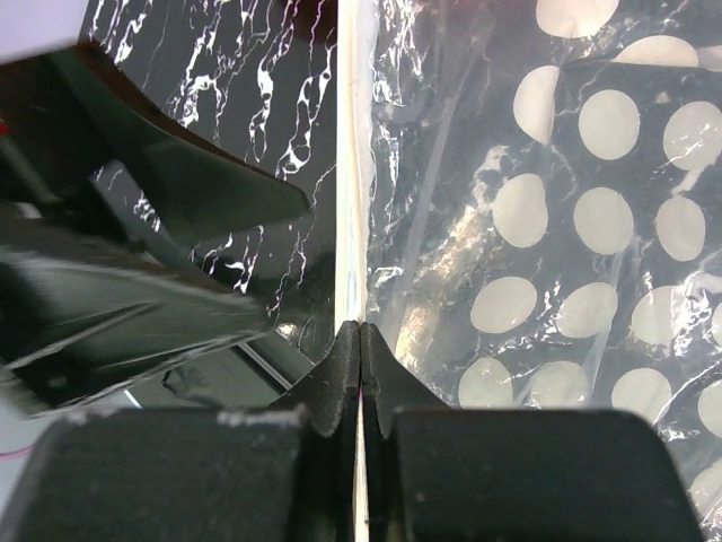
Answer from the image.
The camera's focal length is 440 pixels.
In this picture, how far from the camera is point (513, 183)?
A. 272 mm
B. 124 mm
A
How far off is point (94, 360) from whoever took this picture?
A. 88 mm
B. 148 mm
B
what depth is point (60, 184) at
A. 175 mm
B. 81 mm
A
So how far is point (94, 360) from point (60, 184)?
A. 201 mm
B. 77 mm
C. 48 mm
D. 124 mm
B
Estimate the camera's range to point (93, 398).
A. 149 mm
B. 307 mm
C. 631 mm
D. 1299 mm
A
